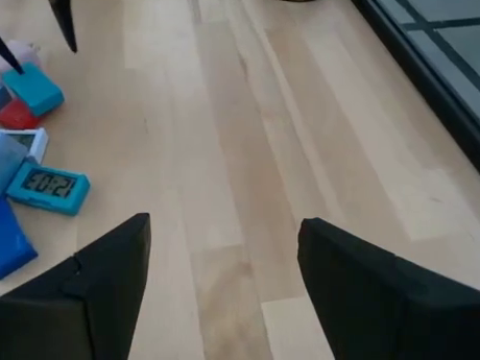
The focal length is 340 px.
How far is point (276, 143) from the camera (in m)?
0.346
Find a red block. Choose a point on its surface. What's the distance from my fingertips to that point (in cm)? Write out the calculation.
Where the fingertips would meet: at (227, 227), depth ≈ 10.9 cm
Red block: at (16, 118), depth ≈ 33.9 cm
Forward = object depth - fingertip depth = 33.9 - 10.9 = 23.0 cm
Right of the fingertips ≈ -19.0 cm
Down from the fingertips ≈ -7.0 cm
Total distance = sqrt(forward^2 + right^2 + down^2) = sqrt(23.0^2 + (-19.0)^2 + (-7.0)^2) = 30.6 cm
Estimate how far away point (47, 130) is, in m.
0.354
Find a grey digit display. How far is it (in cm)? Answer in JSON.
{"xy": [48, 183], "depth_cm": 30.3}
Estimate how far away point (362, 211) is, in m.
0.303
